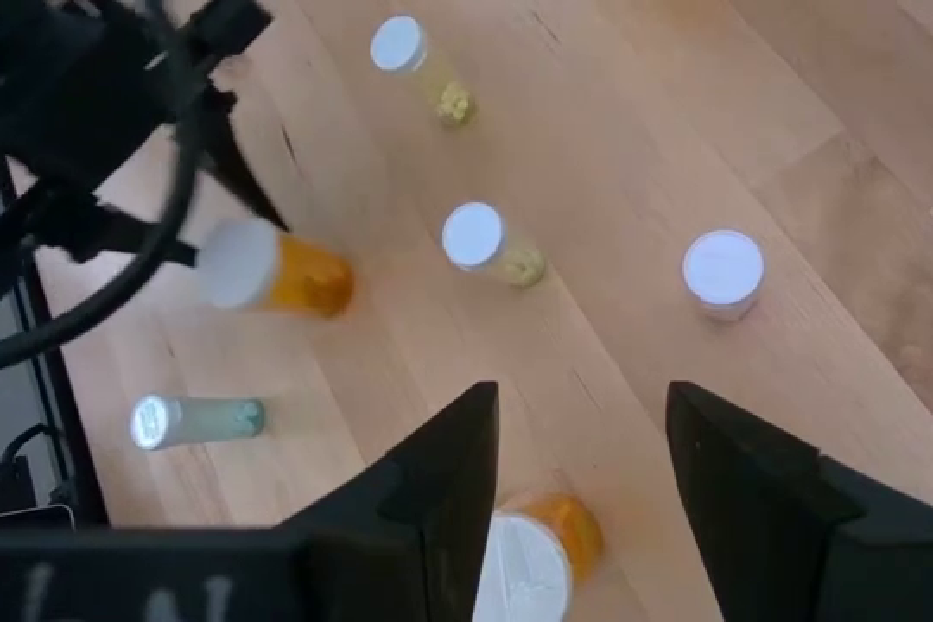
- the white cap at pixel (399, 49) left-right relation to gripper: left
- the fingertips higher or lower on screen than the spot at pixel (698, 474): higher
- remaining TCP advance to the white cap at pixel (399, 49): 0.180 m
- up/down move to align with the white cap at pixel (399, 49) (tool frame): up by 0.077 m
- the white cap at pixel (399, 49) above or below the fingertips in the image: above
